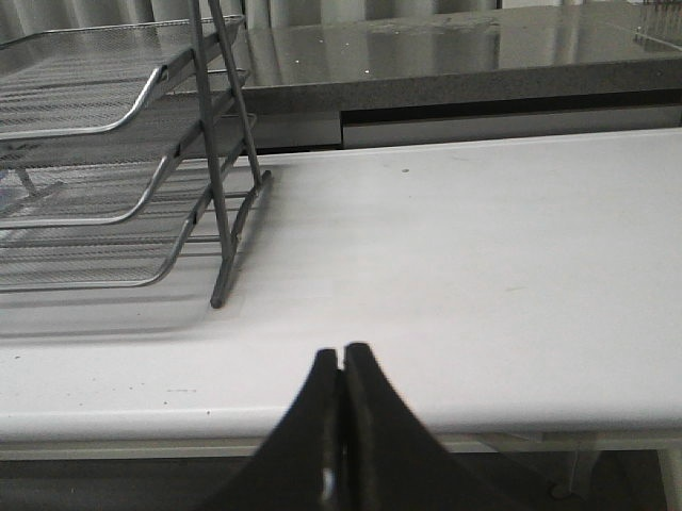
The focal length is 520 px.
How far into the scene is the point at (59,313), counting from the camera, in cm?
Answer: 43.6 cm.
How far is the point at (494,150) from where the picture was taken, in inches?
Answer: 27.2 in.
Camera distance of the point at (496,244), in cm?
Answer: 48.1 cm.
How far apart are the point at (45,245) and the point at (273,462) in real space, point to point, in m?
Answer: 0.527 m.
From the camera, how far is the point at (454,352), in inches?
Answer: 14.1 in.
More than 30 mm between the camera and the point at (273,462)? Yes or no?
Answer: Yes.
